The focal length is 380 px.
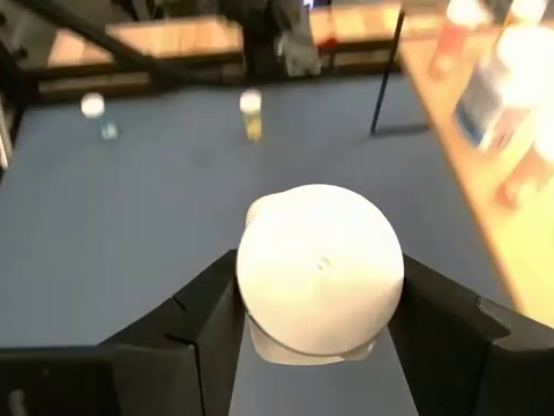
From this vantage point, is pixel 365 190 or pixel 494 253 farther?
pixel 365 190

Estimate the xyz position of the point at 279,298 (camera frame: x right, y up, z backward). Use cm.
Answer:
(0.1, -2.0, -8.5)

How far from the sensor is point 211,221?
0.460m

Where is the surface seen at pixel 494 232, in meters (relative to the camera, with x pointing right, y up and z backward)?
(0.161, -0.018, -0.273)

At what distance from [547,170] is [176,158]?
16.42 inches

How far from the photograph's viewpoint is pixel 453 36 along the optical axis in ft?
1.057

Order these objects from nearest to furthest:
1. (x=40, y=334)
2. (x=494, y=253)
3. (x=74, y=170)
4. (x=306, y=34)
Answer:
1. (x=494, y=253)
2. (x=40, y=334)
3. (x=74, y=170)
4. (x=306, y=34)

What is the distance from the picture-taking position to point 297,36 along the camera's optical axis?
55.6 cm

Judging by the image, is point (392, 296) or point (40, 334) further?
point (40, 334)

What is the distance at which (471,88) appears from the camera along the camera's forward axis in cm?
29.6

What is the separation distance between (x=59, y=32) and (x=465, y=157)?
0.697 meters

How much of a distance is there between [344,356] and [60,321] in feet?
1.349

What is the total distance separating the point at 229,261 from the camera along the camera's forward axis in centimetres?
9.6

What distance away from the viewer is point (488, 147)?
11.66 inches

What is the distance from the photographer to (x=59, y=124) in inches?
21.95

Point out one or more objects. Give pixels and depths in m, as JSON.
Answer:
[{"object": "white-capped bottle", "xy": [321, 268], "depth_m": 0.087}]

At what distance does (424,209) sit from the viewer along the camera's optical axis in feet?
1.487

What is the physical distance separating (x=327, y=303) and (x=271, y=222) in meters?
0.022
